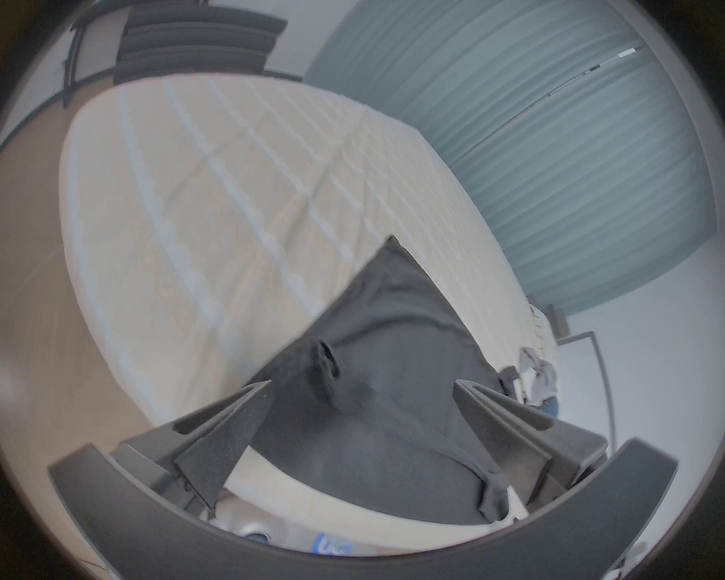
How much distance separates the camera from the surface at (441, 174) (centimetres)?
76.2 centimetres
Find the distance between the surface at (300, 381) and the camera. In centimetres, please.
13.6 centimetres
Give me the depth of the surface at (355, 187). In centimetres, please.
28.9 centimetres
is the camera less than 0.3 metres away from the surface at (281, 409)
yes
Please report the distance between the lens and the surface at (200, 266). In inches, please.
4.9 inches
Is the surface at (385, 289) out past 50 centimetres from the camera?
no
